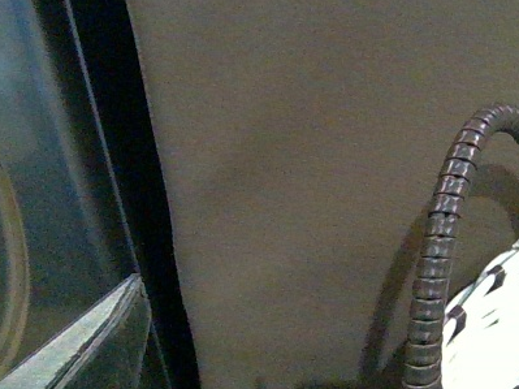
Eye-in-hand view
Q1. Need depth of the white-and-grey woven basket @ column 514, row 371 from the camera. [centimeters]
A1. 29.4 cm

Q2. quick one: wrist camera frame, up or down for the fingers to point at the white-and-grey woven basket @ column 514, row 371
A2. Down

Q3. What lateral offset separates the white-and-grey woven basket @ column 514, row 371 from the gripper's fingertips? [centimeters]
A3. Right: 11.0 cm

